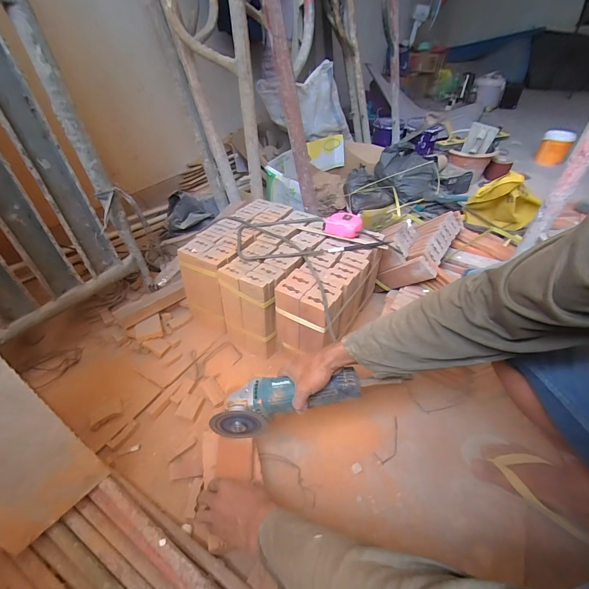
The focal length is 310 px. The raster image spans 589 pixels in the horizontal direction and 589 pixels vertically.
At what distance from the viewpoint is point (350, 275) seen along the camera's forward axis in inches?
28.13

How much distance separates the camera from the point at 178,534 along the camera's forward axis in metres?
0.502

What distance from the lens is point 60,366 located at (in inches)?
30.63

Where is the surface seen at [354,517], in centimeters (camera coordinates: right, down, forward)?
(10.6, 39.3, 55.2)

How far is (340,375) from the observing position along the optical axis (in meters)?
0.544

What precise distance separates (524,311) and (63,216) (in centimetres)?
87.9

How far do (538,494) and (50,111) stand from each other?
115.8 cm

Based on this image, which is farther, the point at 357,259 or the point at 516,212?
the point at 516,212

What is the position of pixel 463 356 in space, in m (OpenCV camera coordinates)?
(0.233, 0.086, 0.434)

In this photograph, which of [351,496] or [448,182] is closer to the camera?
[351,496]

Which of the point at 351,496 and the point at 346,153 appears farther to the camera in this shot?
the point at 346,153

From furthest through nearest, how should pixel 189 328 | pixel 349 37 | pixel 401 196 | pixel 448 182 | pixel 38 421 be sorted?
pixel 349 37, pixel 448 182, pixel 401 196, pixel 189 328, pixel 38 421

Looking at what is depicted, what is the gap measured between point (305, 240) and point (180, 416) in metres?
0.503

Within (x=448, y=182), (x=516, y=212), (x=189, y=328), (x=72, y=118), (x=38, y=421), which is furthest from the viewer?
(x=448, y=182)

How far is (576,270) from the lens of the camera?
0.290 m

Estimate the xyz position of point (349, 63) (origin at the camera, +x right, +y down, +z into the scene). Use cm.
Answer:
(30.9, -129.8, 176.0)

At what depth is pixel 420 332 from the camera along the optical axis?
443 millimetres

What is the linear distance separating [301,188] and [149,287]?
1.758 feet

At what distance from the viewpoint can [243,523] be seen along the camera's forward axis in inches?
16.66

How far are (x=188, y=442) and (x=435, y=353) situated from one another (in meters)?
0.509

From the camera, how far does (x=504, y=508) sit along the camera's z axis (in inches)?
21.83

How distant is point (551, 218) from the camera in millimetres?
736

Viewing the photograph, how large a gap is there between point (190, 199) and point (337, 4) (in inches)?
49.15
